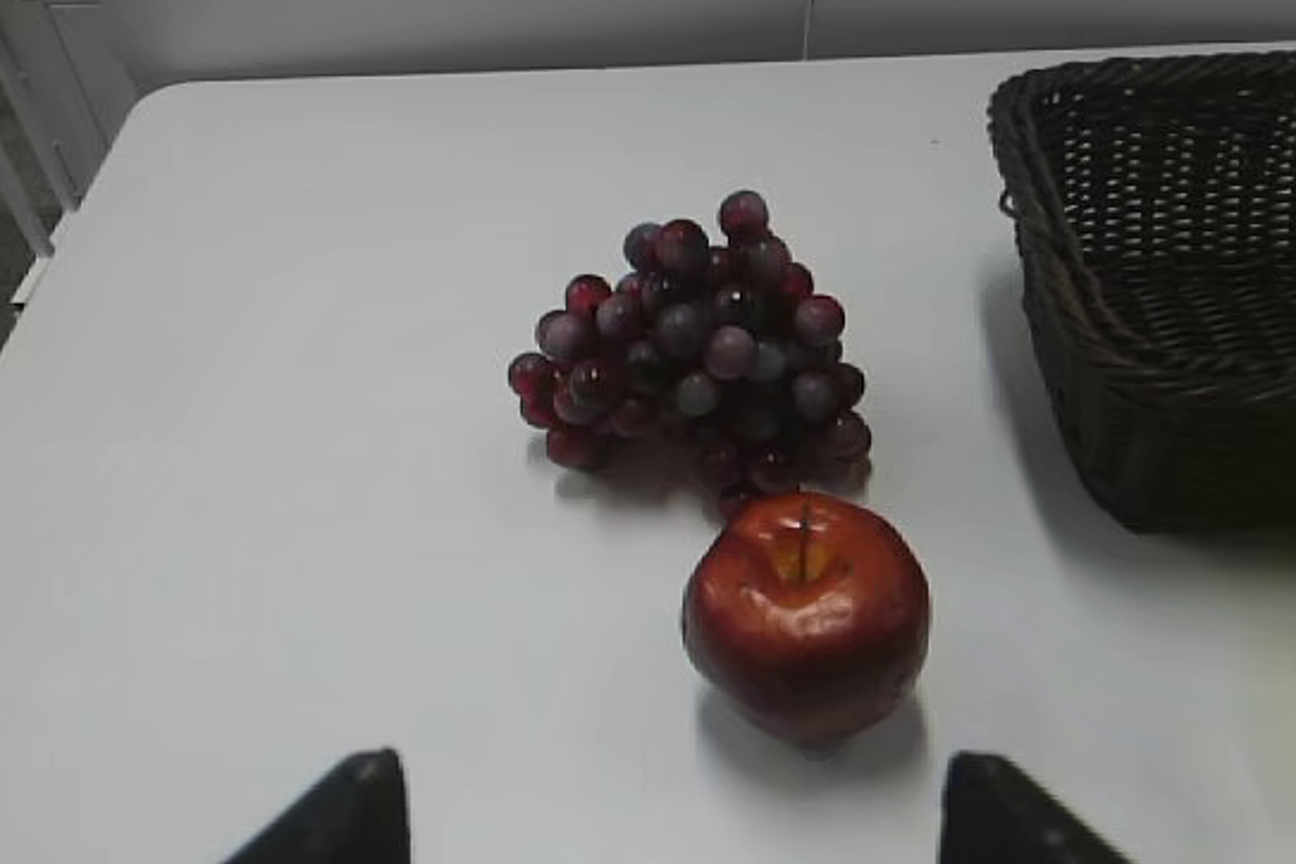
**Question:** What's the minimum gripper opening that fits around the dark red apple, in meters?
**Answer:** 0.074

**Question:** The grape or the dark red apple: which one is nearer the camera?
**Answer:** dark red apple

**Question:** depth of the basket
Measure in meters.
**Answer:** 0.507

